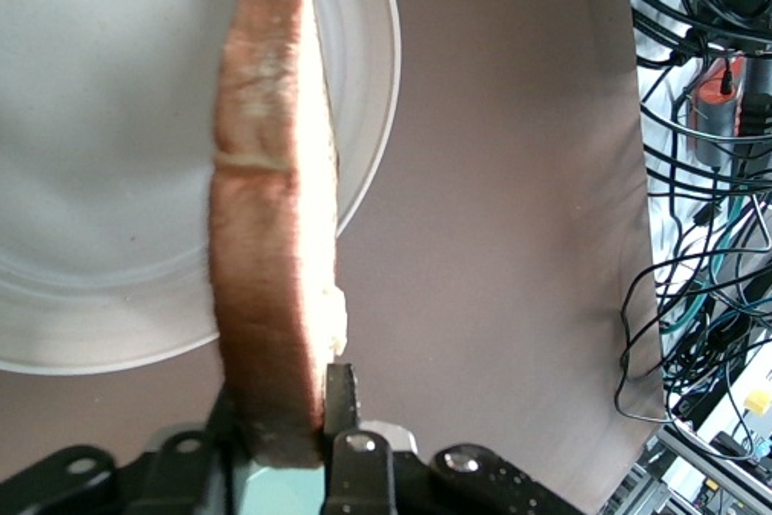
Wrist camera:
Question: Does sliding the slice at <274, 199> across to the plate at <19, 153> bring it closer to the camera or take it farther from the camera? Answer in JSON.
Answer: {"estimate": "farther"}

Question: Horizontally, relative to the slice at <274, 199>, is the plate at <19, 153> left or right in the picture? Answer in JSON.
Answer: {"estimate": "left"}

